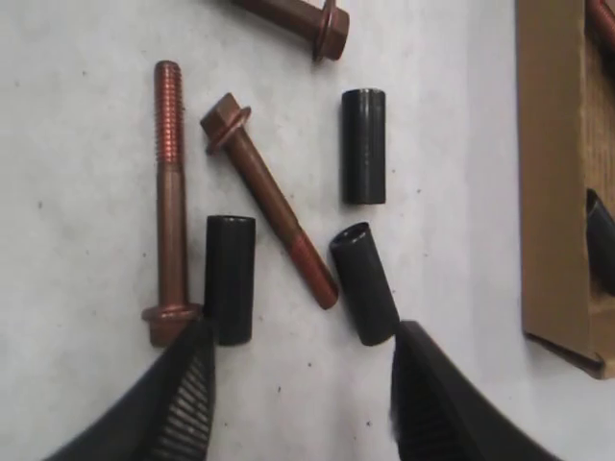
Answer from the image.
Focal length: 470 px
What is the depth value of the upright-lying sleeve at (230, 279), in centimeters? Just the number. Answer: 15.4
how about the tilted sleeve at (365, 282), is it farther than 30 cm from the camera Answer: no
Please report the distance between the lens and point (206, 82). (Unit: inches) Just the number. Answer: 6.5
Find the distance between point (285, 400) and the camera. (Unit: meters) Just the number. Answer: 0.183
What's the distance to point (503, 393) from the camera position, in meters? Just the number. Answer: 0.219
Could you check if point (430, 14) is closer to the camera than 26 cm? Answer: yes
